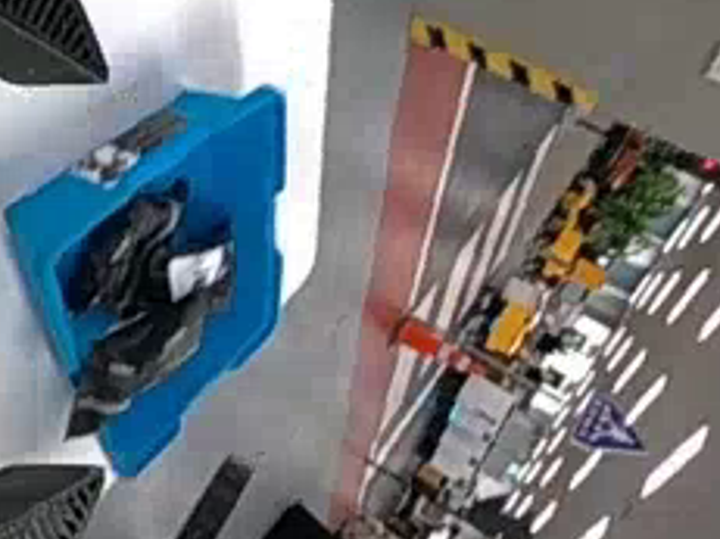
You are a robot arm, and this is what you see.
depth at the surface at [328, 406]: 4.53 metres
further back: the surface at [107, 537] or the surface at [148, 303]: The surface at [107, 537]
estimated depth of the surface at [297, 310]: 3.27 metres
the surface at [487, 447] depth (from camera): 7.93 metres
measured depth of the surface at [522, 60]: 2.58 metres
